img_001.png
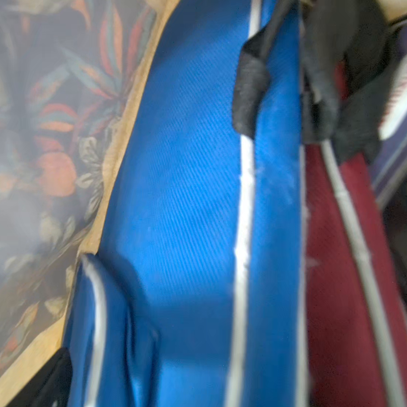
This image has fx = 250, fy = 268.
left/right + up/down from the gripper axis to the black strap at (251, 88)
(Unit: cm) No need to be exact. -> 3 centimeters right, 9 centimeters up
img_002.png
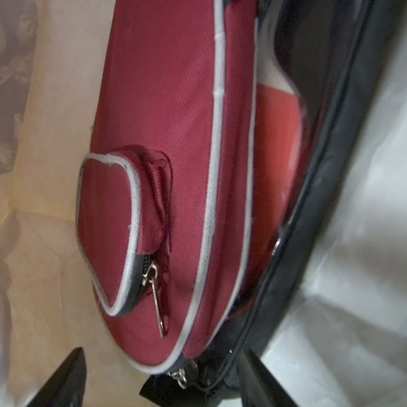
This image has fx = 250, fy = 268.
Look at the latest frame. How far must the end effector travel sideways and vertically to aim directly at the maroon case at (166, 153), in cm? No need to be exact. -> 0 centimeters left, 6 centimeters up
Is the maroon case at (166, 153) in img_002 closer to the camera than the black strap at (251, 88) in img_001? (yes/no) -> no
